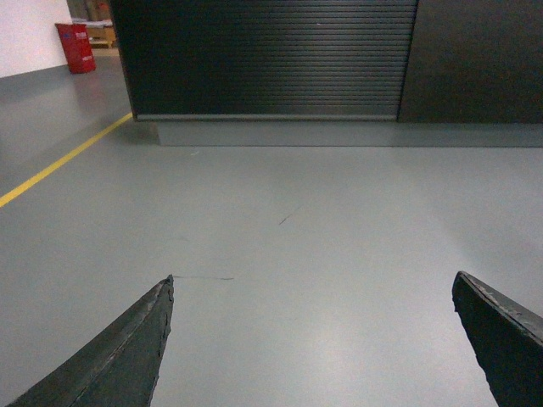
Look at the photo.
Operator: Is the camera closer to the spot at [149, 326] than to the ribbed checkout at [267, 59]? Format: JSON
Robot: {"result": true}
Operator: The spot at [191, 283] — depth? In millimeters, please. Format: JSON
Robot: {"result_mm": 932}
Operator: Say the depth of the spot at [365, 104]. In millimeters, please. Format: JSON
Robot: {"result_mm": 1644}
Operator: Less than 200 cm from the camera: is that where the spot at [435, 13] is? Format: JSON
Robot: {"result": true}
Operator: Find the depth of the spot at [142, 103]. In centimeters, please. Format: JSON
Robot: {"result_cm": 167.4}
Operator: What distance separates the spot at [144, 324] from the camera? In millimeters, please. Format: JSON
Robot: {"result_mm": 80}
